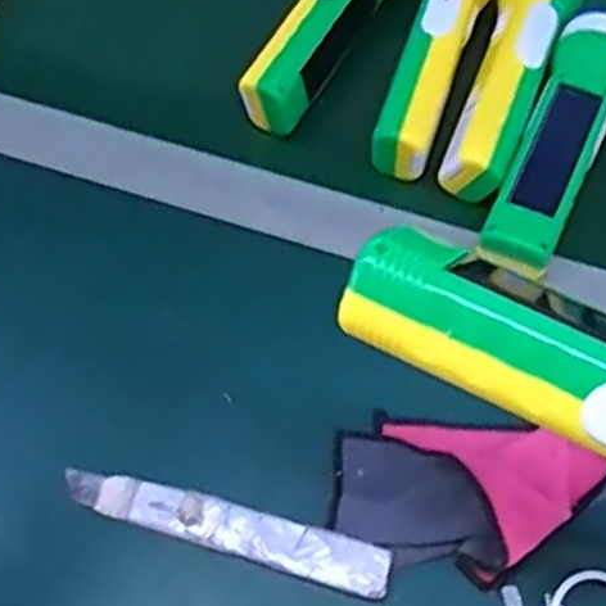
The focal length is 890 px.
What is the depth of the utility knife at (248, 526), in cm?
46.1
